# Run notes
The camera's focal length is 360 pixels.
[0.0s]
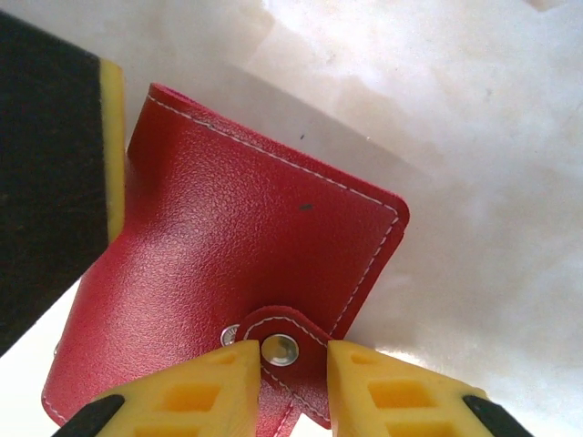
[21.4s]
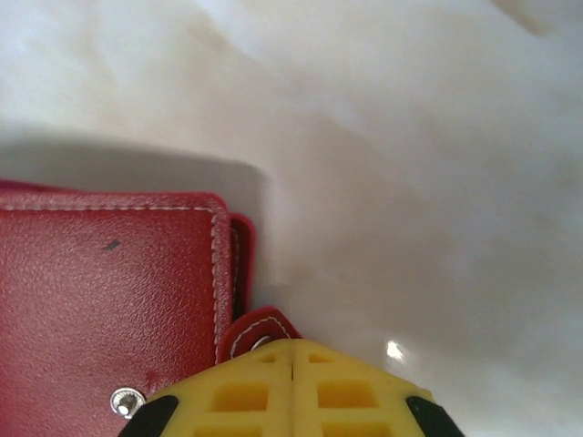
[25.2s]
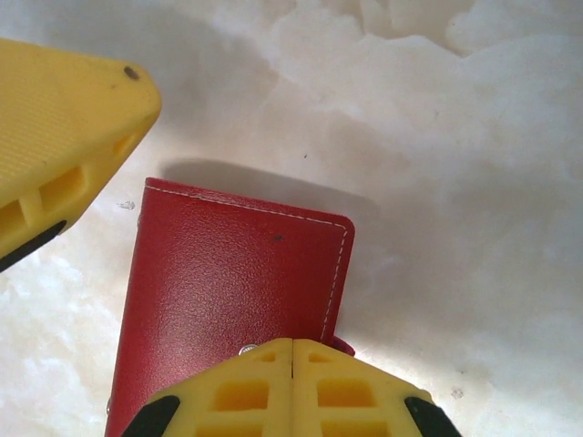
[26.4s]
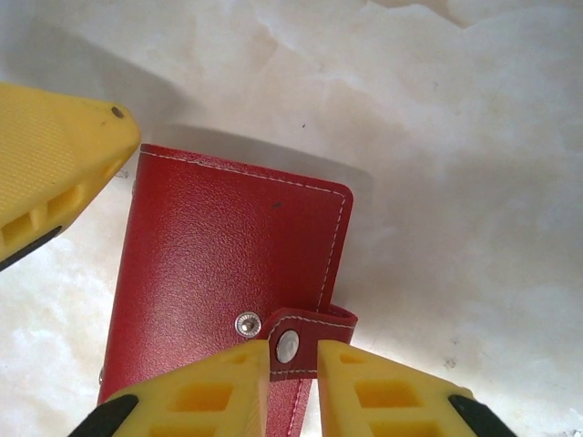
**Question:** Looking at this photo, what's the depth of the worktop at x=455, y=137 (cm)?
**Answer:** 12.5 cm

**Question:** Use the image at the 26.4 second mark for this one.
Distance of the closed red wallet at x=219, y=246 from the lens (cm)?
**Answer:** 11.6 cm

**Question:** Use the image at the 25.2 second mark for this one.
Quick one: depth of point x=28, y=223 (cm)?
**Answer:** 7.2 cm

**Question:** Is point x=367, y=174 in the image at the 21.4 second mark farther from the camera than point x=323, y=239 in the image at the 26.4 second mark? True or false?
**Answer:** false

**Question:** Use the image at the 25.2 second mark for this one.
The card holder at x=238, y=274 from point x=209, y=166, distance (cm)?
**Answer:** 4.5 cm

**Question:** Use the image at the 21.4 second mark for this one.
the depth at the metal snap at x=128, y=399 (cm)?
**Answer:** 9.3 cm

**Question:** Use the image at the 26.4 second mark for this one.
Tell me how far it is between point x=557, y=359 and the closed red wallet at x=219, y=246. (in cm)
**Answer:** 12.7 cm

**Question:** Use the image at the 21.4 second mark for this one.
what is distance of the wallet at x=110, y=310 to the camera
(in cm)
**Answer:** 8.7 cm

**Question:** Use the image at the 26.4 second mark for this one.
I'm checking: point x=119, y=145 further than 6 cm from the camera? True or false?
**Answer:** true

